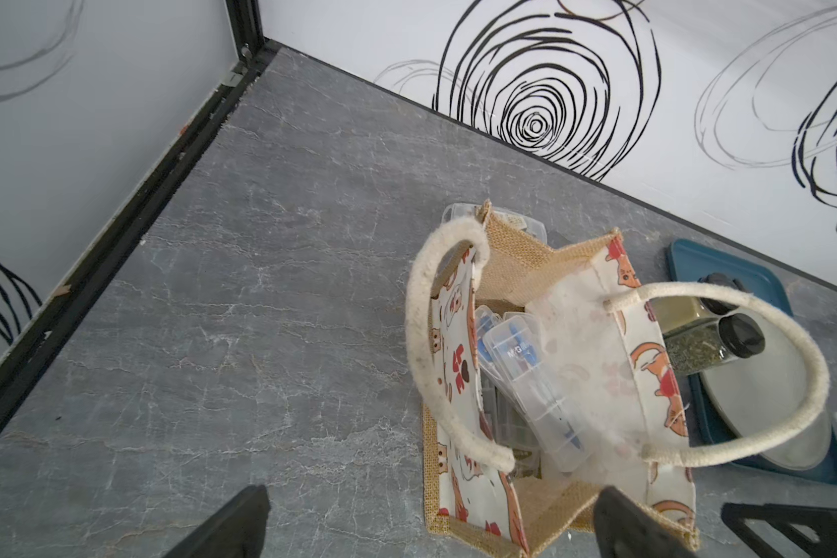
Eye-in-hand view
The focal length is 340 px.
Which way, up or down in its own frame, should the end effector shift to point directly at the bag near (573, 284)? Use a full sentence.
To aim directly at the bag near (573, 284), the end effector must shift, in its own frame, down.
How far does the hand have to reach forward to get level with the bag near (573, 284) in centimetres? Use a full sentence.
Depth-wise, along the approach, the bag lies in front of the fingers by 23.6cm.
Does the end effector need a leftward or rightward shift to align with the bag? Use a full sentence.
Compared with the jaws, the bag is off to the right.
